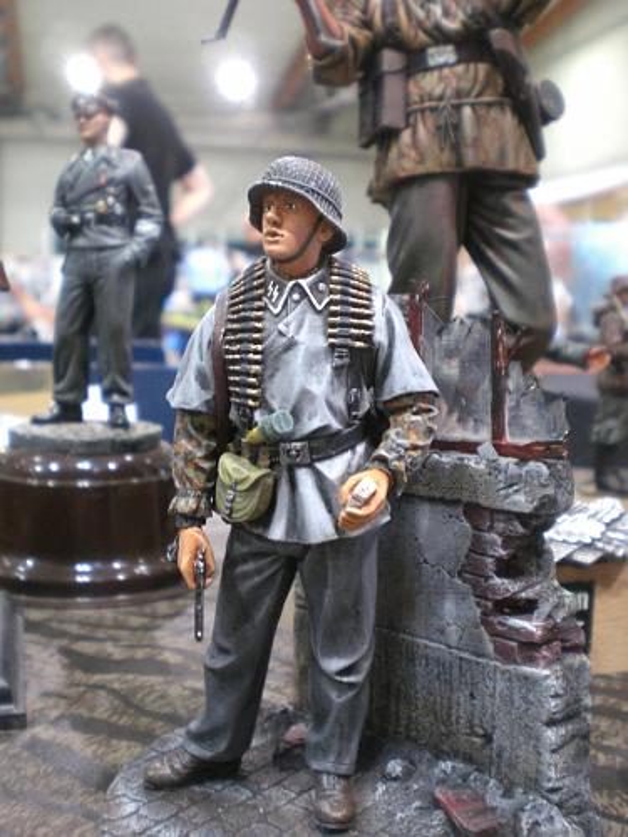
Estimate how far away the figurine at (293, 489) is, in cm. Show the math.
Edge pixels: (302, 155), (172, 789)
Actual span ≈ 11.8 cm
Span in the image = √((302 − 172)² + (789 − 155)²) = 647 px
Focal length ≈ 920 px
Distance from the camera = focal length × actual span / span in the image = 920 × 11.8 / 647 = 16.8 cm
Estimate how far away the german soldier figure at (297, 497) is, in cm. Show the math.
Edge pixels: (314, 160), (182, 787)
Actual span ≈ 11.7 cm
Span in the image = √((314 − 182)² + (787 − 160)²) = 641 px
Distance from the camera = focal length × actual span / span in the image = 920 × 11.7 / 641 = 16.8 cm
